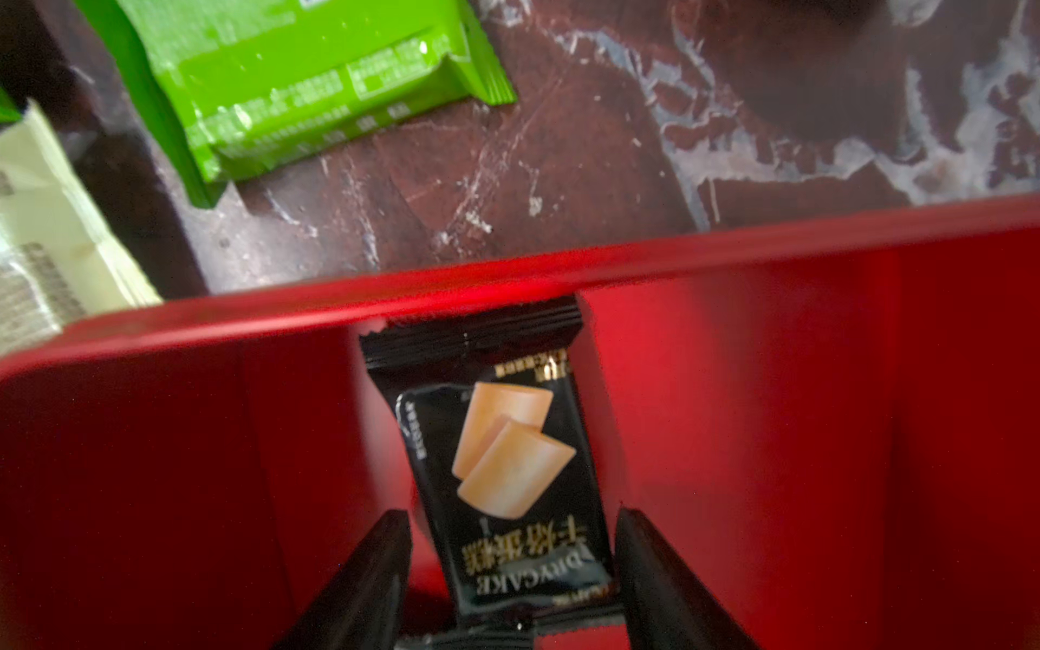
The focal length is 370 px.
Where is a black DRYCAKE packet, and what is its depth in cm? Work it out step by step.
Position in the image: (474, 380)
Endpoints: (415, 480), (590, 451)
Span in pixels = sqrt((590 - 415)^2 + (480 - 451)^2) = 177 px
True span: about 4.3 cm
Distance from the camera = focal length * true span / span in pixels = 370 * 4.3 / 177 = 9.0 cm
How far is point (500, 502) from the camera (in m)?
0.090
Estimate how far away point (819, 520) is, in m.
0.115
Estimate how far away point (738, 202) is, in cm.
10.1
